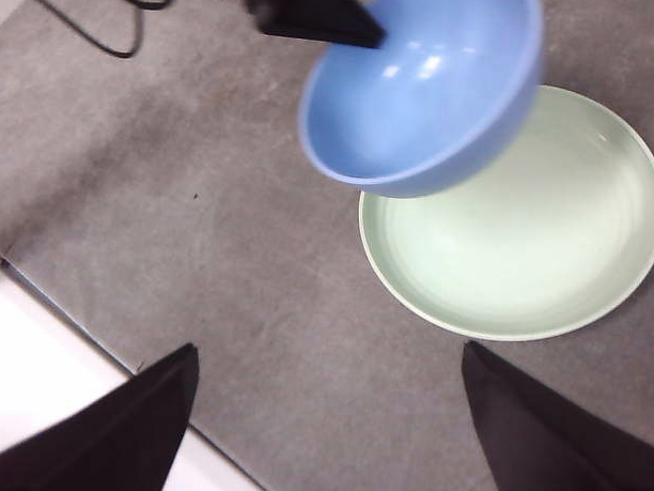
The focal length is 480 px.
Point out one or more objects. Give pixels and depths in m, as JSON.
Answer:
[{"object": "bowl", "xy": [429, 83], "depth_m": 0.287}]

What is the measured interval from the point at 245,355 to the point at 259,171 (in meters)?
0.166

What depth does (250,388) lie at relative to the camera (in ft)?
1.177

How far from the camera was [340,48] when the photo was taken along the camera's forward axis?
0.974ft

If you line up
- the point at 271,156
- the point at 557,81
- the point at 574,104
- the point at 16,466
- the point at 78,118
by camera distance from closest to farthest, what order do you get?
the point at 16,466, the point at 574,104, the point at 557,81, the point at 271,156, the point at 78,118

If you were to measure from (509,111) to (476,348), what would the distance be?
13.4 centimetres

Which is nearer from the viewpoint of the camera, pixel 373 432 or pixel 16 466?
pixel 16 466

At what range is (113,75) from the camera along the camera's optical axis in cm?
55.9

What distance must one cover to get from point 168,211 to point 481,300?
0.290 meters

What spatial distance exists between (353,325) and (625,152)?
0.223 metres

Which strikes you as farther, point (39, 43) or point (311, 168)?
point (39, 43)

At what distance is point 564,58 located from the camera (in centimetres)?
39.2

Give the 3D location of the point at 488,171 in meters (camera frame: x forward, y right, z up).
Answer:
(0.368, 0.124, 0.057)

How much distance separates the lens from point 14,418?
1.338 feet

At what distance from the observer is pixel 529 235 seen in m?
0.336

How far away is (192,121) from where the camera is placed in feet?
1.606

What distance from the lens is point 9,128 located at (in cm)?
57.6

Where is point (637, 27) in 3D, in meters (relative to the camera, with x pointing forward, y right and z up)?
(0.384, 0.250, 0.176)
